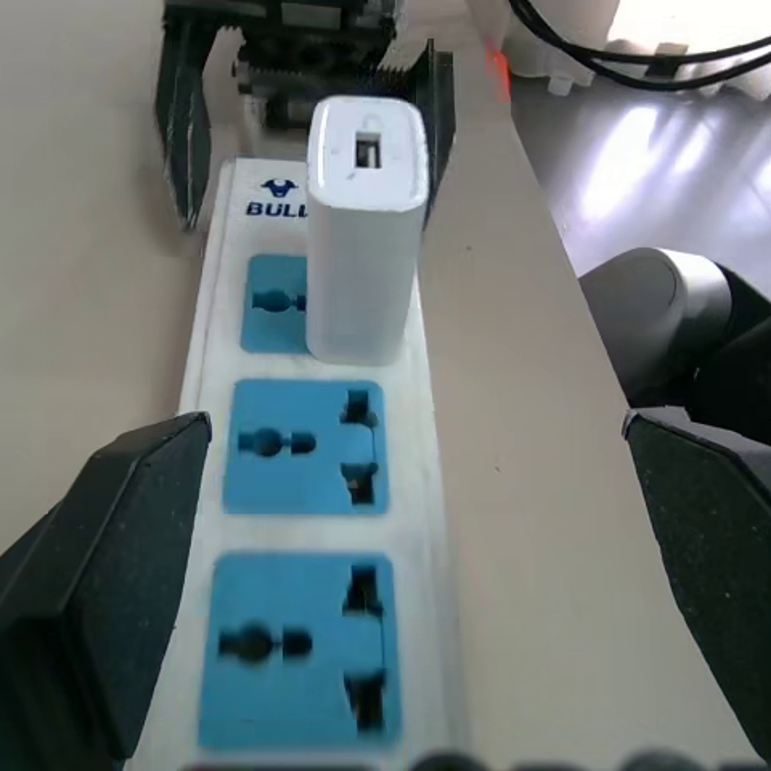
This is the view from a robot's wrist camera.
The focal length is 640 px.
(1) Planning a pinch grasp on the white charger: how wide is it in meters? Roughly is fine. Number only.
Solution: 0.02
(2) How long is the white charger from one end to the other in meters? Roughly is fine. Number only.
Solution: 0.06
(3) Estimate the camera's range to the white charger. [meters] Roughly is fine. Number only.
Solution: 0.13
